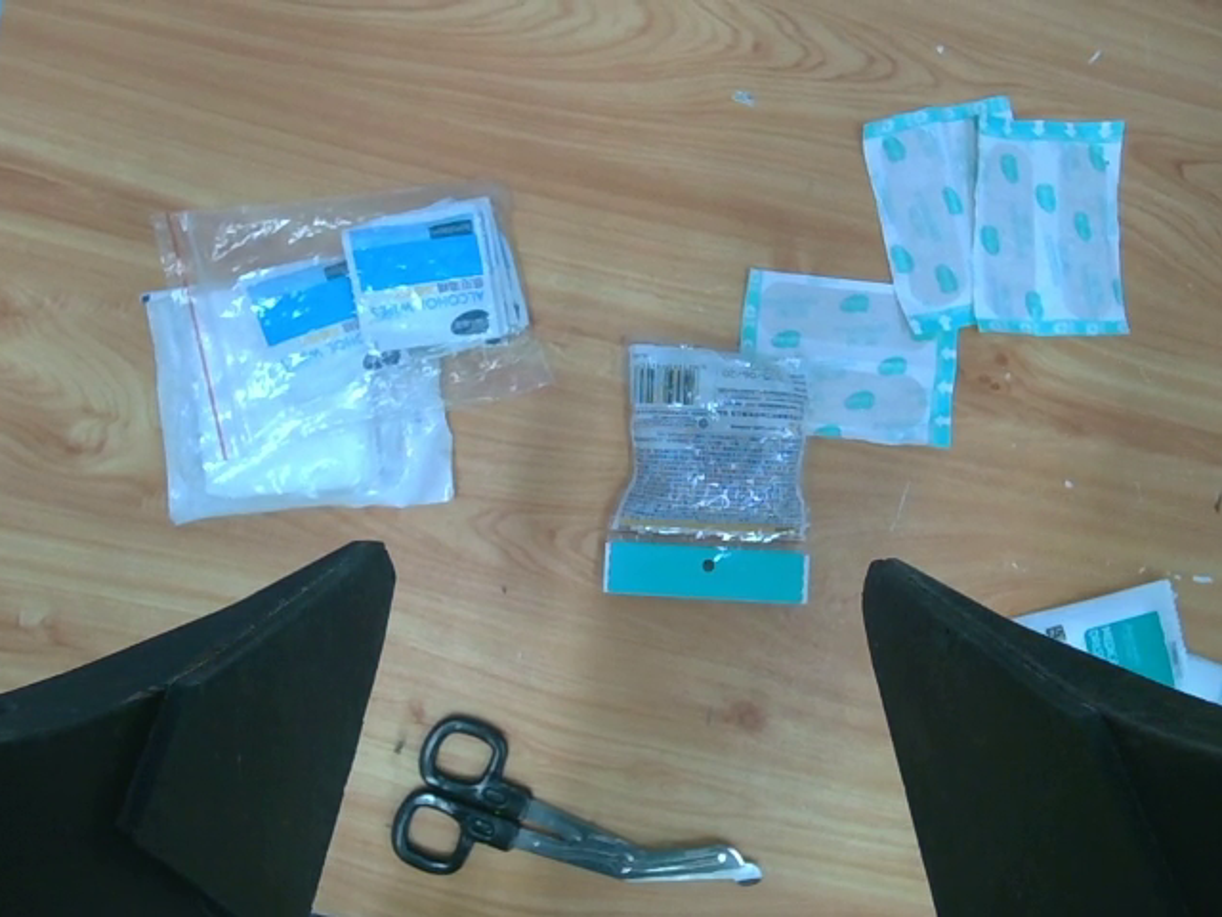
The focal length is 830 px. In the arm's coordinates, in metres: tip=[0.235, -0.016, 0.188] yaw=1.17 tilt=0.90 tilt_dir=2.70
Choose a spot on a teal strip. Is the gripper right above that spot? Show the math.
Teal strip: at (655, 568)
Going straight down, the gripper lands at: (606, 527)
Error right in the image ≈ 0.019 m
Error up in the image ≈ -0.015 m
Image right, in the arm's axes = (cos(yaw), sin(yaw)) = (cos(1.17), sin(1.17)) = (0.390, 0.921)
Image up, in the arm's axes = (-sin(yaw), cos(yaw)) = (-0.921, 0.390)
Move = error right * image right + error up * image up = 0.019 * (0.390, 0.921) + (-0.015) * (-0.921, 0.390) = (0.021, 0.012) m
Goal = tip + move = (0.235, -0.016) + (0.021, 0.012) = (0.256, -0.004) m
Distance to move = sqrt(0.021^2 + 0.012^2) = 0.024 m
Lined up (within 0.02 m)? 0.024 >= 0.02, so no
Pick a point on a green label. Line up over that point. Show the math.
Green label: at (1127, 640)
Going straight down, the gripper lands at: (606, 527)
Error right in the image ≈ 0.211 m
Error up in the image ≈ -0.043 m
Image right, in the arm's axes = (cos(yaw), sin(yaw)) = (cos(1.17), sin(1.17)) = (0.390, 0.921)
Image up, in the arm's axes = (-sin(yaw), cos(yaw)) = (-0.921, 0.390)
Move = error right * image right + error up * image up = 0.211 * (0.390, 0.921) + (-0.043) * (-0.921, 0.390) = (0.122, 0.178) m
Goal = tip + move = (0.235, -0.016) + (0.122, 0.178) = (0.357, 0.162) m
Distance to move = sqrt(0.122^2 + 0.178^2) = 0.216 m
Already lined up (within 0.02 m)? 0.216 >= 0.02, so no
